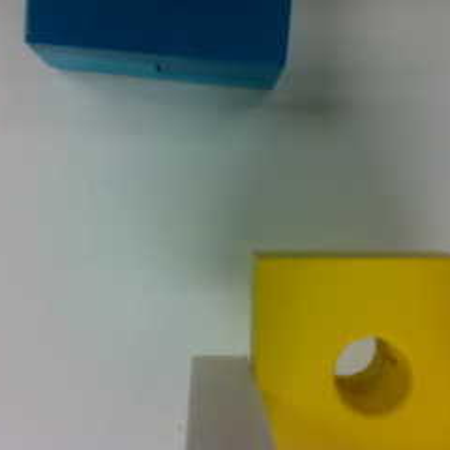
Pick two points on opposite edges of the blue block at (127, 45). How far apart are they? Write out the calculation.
Physical size ~ 6.5 cm
Opposite edges: (30, 45), (285, 45)
Size in pixels = 285 - 30 = 255 px
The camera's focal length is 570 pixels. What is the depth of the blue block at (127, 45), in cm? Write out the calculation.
Distance = focal length * physical size / size in pixels = 570 * 6.5 / 255 = 14.5 cm
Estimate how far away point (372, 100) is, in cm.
18.0
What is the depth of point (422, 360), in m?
0.114
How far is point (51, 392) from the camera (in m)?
0.177
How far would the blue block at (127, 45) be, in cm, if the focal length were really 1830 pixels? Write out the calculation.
Distance = focal length * physical size / size in pixels = 1830 * 6.5 / 255 = 46.6 cm
